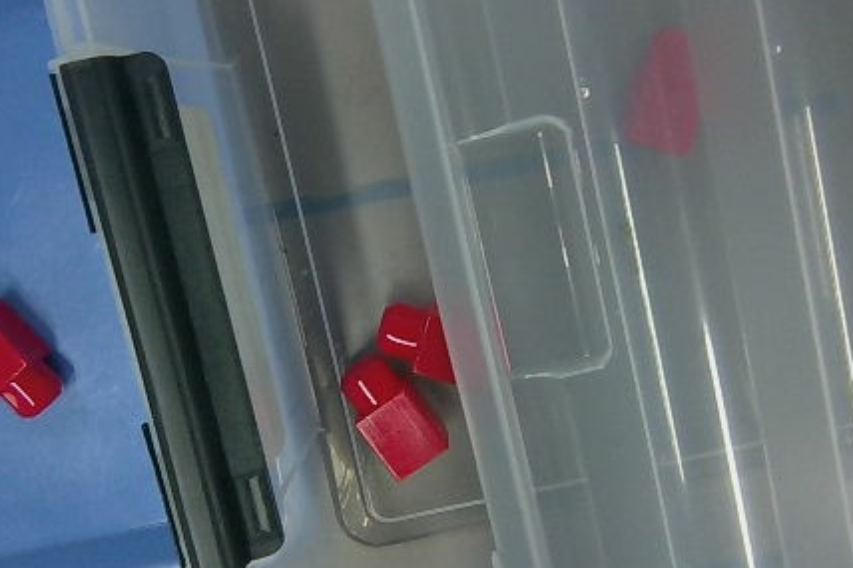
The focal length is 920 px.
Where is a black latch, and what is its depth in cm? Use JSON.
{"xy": [176, 331], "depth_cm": 29.1}
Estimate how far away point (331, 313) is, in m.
0.470
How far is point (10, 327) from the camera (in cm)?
46.1
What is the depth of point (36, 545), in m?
0.492
